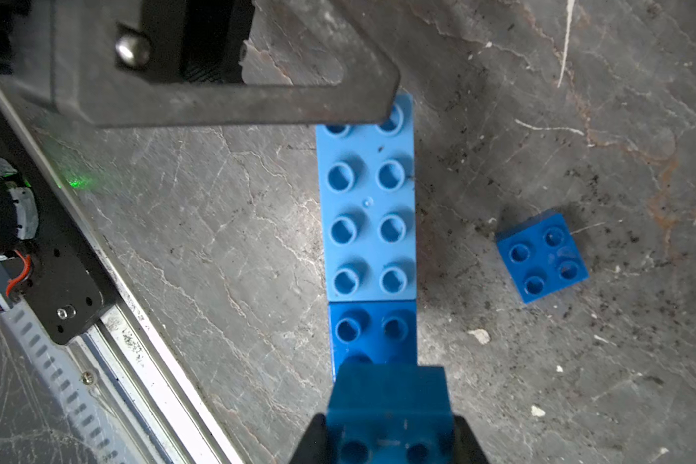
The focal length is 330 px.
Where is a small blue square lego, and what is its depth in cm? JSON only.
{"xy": [536, 247], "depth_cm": 15.8}
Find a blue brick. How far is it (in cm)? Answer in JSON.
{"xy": [364, 156], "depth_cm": 10.6}
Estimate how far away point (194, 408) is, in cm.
24.8
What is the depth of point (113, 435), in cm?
26.8
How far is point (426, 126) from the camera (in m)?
0.178
